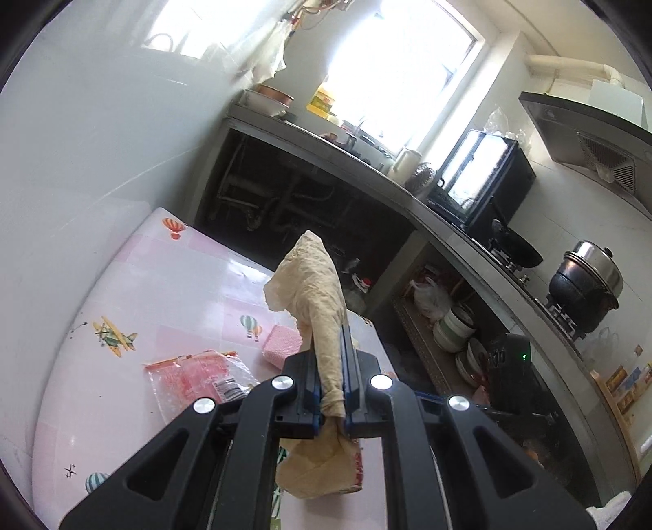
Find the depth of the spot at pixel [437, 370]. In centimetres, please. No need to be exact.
Estimated at 83 cm.
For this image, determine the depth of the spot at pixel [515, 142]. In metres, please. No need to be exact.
0.88 m or so.
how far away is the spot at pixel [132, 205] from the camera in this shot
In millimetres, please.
The camera is 365 mm from the spot at pixel [132, 205].
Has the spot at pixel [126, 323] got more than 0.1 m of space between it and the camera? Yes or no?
yes
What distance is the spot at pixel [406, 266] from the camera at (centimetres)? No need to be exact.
About 112 cm from the camera.
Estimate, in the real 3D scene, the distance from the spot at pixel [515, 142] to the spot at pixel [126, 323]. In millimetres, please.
The distance is about 1580 mm.
